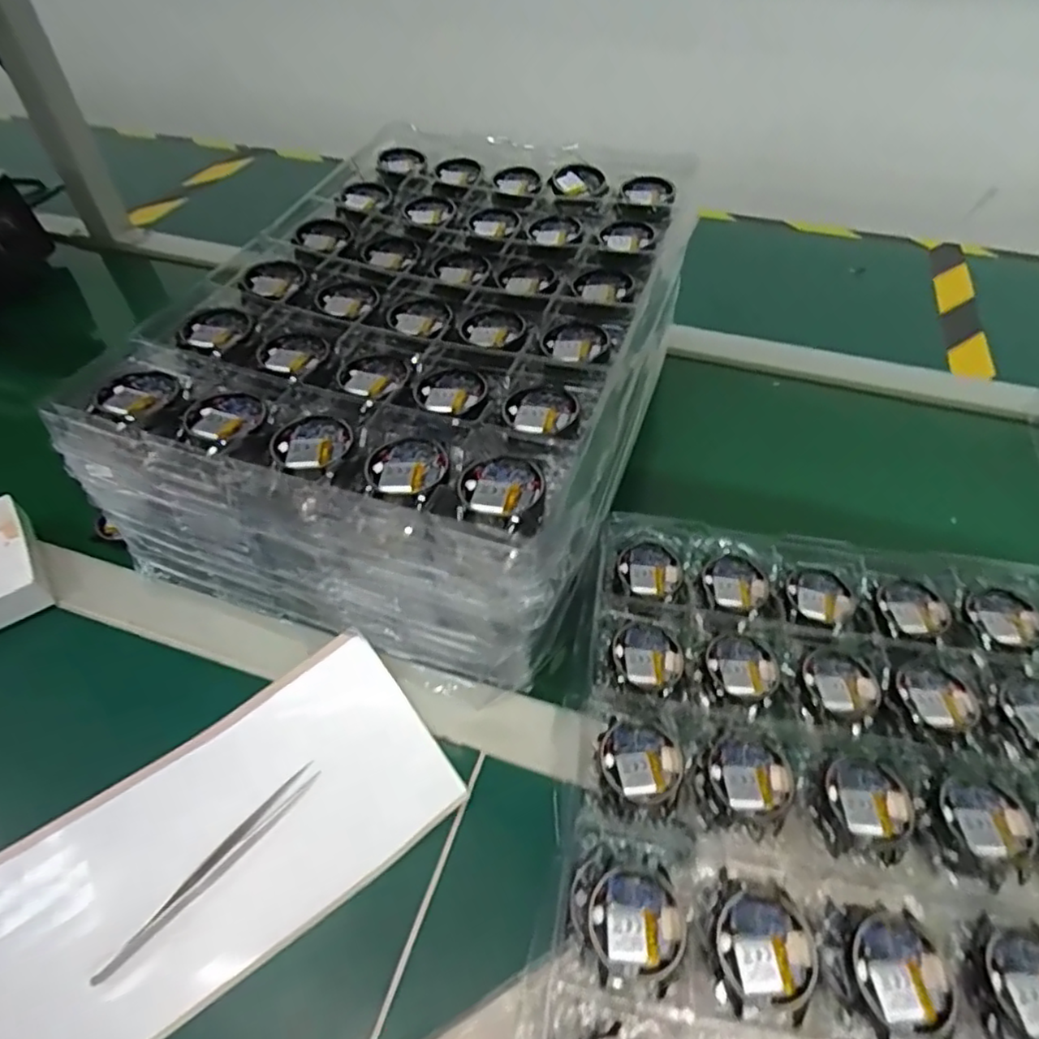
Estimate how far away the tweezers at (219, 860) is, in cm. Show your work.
Edges: (311, 767), (93, 986)
True size parallel to the image plane: about 16.2 cm
Apparent size = sqrt((311 - 93)^2 + (986 - 767)^2) = 309 px
Focal length: about 640 px
Depth = focal length * true size / apparent size = 640 * 16.2 / 309 = 33.6 cm
